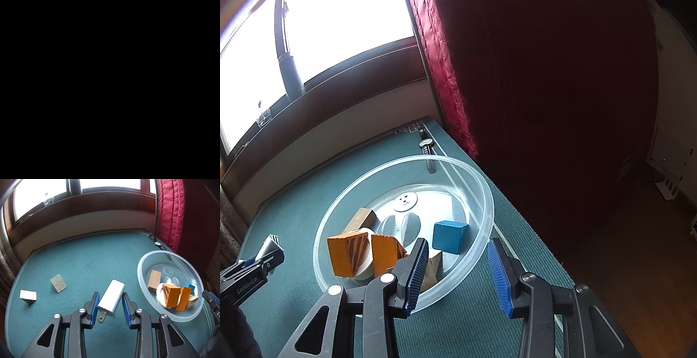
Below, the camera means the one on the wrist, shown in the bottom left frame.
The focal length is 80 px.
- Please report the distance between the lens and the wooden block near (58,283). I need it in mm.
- 193 millimetres
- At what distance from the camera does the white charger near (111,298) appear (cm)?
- 9.6 centimetres
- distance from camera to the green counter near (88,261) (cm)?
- 26.8 centimetres
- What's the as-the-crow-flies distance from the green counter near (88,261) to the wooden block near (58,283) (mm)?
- 118 millimetres
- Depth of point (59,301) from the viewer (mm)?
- 173 millimetres
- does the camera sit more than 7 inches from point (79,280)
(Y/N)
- Y
